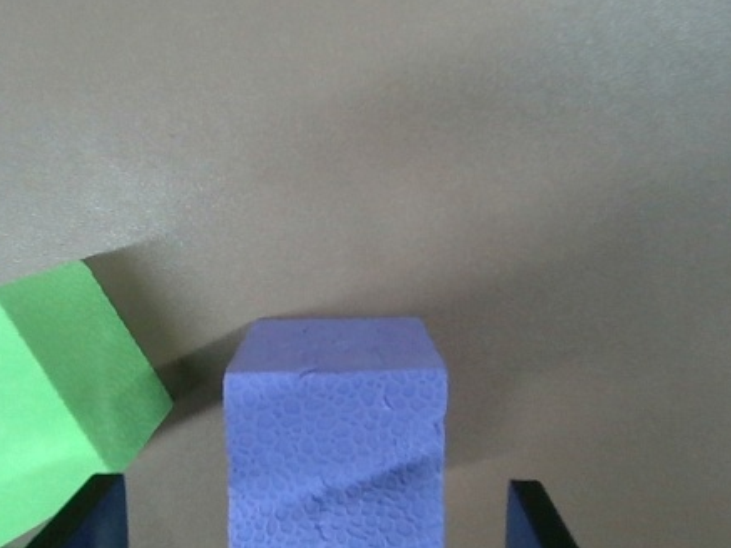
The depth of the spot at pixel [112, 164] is 21.6 centimeters.
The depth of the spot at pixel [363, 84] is 21.5 centimeters.
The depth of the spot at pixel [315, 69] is 21.4 centimeters.
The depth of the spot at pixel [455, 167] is 22.1 centimeters.
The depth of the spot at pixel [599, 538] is 24.5 centimeters.
